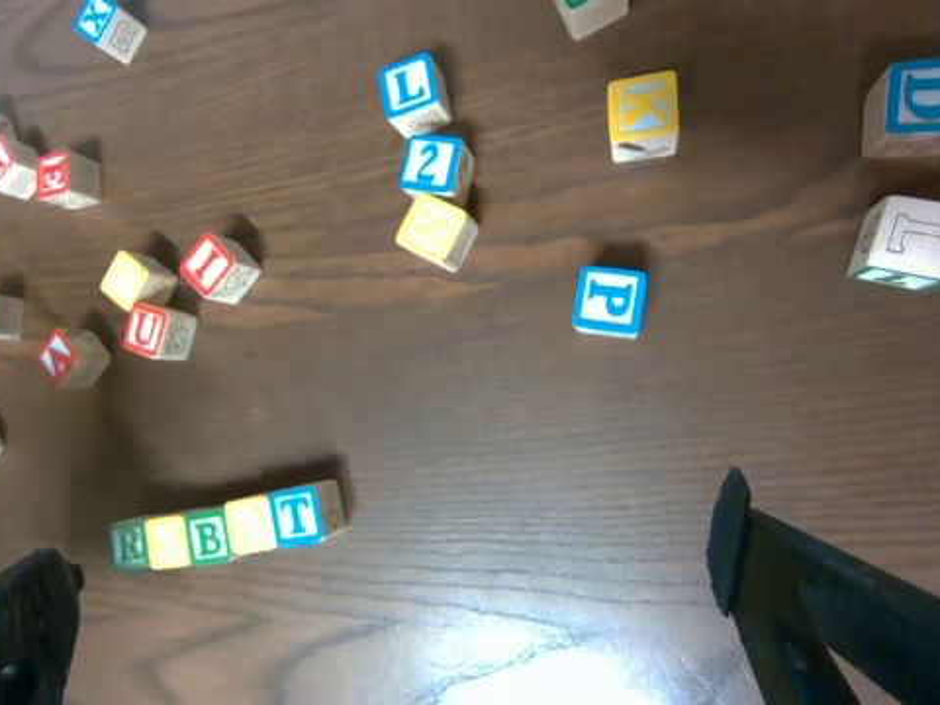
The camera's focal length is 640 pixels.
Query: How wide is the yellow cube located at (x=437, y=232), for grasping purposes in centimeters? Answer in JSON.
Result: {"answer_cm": 3.8}
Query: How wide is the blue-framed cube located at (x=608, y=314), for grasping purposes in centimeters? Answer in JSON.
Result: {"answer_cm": 3.0}
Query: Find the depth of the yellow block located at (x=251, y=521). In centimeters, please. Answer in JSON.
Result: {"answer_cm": 36.0}
